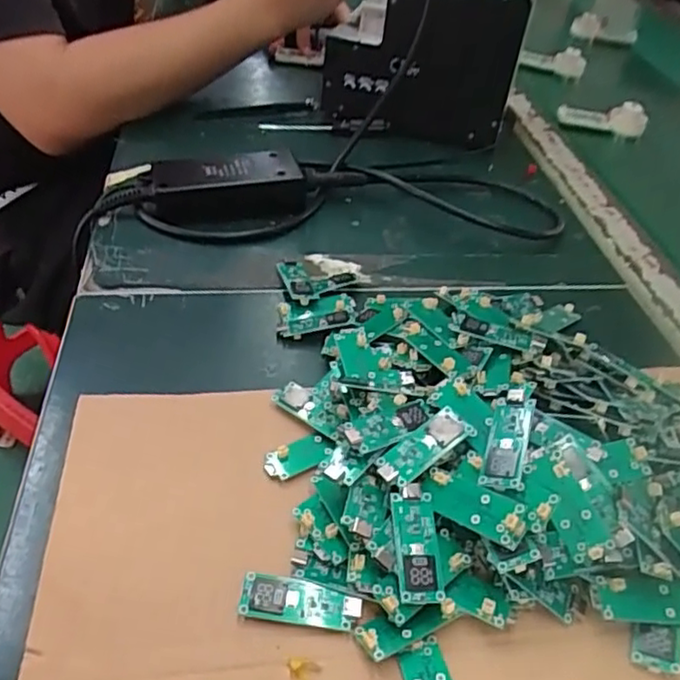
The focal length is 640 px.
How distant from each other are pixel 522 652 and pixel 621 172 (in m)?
1.287

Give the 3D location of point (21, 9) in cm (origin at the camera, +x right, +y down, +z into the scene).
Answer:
(-26.7, -27.7, 53.6)

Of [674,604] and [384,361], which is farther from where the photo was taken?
[384,361]

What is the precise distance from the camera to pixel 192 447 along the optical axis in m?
0.340

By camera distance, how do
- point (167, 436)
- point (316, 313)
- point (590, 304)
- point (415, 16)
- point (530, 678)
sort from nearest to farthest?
1. point (530, 678)
2. point (167, 436)
3. point (316, 313)
4. point (590, 304)
5. point (415, 16)

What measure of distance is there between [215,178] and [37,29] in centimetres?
23.0

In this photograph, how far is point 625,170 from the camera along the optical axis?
1.369 meters

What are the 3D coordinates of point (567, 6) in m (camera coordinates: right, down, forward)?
(0.446, -0.654, 1.256)

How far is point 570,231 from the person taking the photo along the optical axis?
536mm

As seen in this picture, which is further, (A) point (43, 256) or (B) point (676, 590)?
(A) point (43, 256)

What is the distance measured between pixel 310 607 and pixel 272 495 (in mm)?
63

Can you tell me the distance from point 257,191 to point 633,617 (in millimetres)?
369

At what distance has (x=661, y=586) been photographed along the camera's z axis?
287mm

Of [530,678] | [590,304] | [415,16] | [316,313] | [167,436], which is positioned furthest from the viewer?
[415,16]

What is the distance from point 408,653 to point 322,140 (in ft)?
1.536

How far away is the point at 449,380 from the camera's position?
334 millimetres

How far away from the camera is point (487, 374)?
0.341 meters

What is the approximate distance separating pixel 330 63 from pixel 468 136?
14.7cm

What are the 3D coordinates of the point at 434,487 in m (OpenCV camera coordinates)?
(0.044, 0.069, 0.298)

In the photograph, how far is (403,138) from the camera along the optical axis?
0.608 m

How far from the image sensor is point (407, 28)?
55.7 cm

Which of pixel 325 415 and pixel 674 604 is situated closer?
pixel 674 604

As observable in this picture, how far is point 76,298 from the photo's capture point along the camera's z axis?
418 mm
